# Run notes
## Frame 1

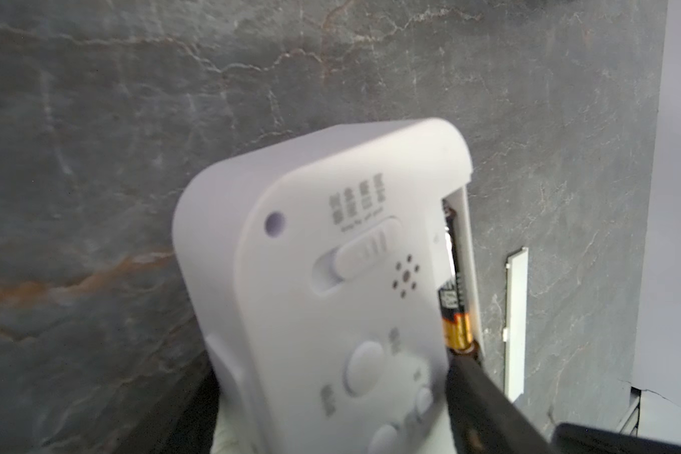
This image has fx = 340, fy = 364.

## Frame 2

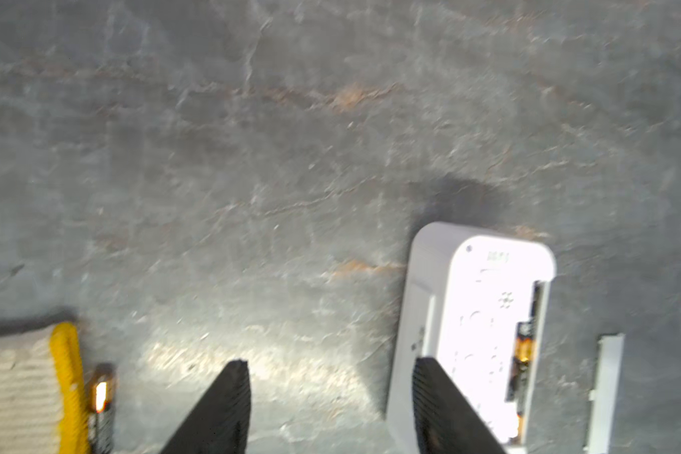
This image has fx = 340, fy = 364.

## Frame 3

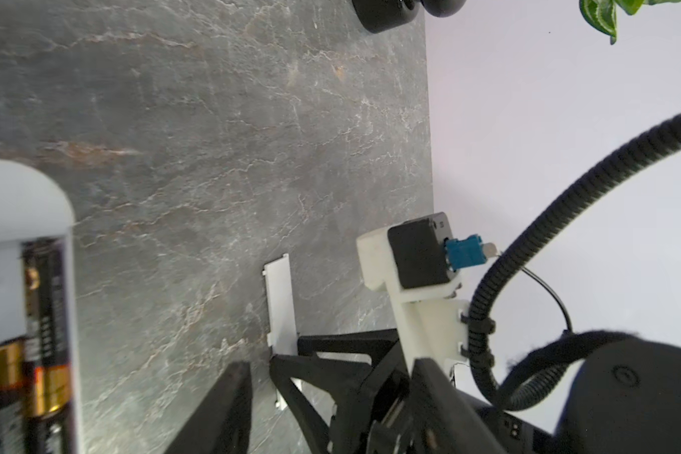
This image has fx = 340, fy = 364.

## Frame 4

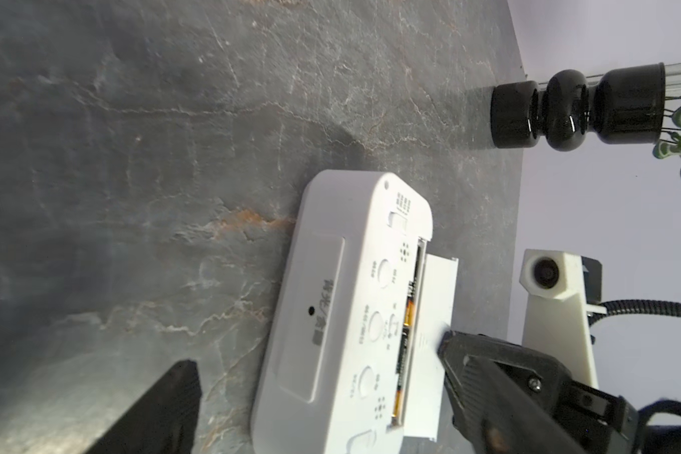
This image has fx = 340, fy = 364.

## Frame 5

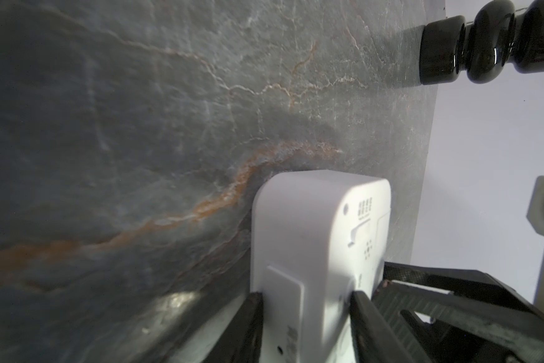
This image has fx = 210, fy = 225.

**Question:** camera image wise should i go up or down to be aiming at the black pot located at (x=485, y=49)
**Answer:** up

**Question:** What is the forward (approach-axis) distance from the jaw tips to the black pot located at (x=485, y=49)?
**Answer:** about 0.286 m

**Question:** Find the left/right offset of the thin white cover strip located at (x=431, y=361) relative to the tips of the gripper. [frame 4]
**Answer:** right: 0.060 m

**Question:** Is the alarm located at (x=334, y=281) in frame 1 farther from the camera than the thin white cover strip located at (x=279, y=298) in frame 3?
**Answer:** no

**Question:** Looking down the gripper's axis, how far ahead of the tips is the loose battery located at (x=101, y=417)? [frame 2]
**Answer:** about 0.042 m

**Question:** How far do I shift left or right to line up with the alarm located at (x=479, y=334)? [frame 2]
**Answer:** right: 0.087 m

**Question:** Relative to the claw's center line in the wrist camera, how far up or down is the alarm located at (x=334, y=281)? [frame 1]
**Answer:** up: 0.043 m

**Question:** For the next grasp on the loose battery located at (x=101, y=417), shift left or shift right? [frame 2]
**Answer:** left

